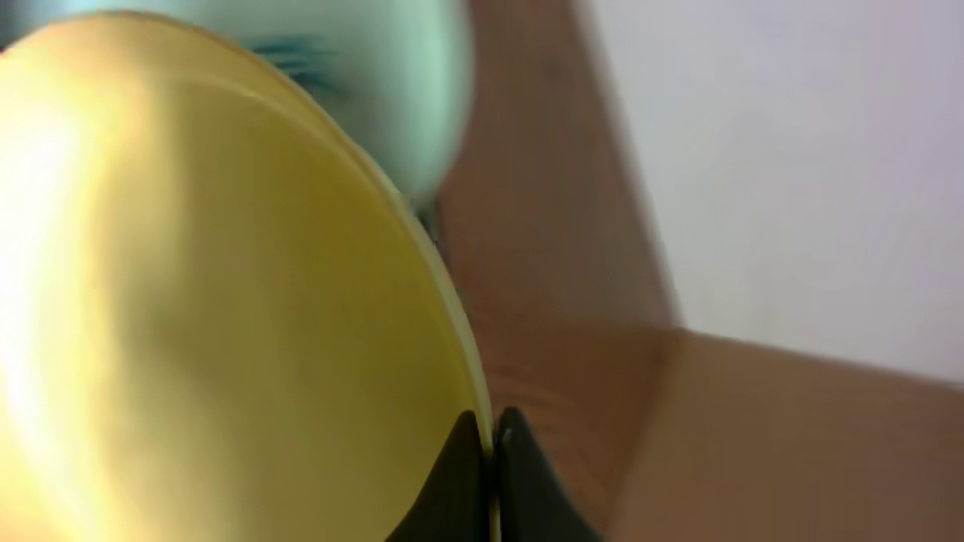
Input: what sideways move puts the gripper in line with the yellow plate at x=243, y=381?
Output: left 6.4 centimeters
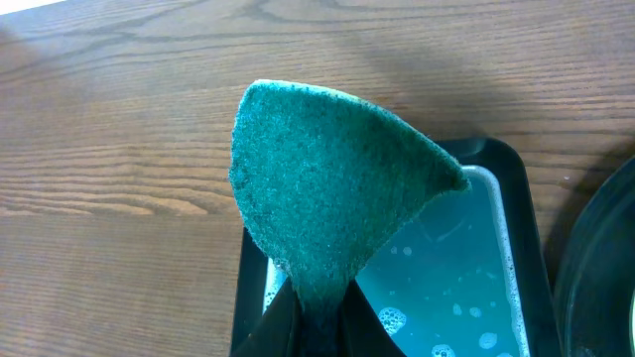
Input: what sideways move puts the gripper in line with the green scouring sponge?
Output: right 0.5 centimeters
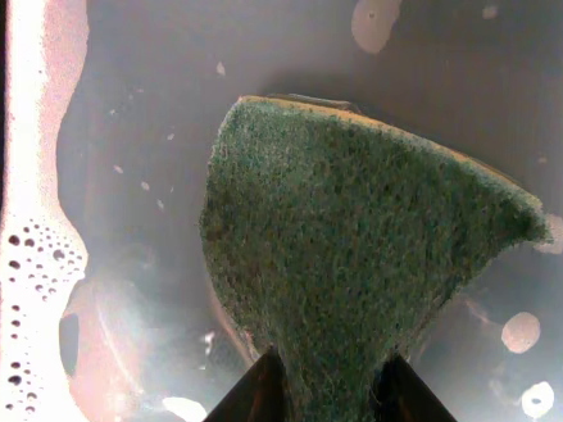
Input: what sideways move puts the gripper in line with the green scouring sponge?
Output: right 0.6 centimeters
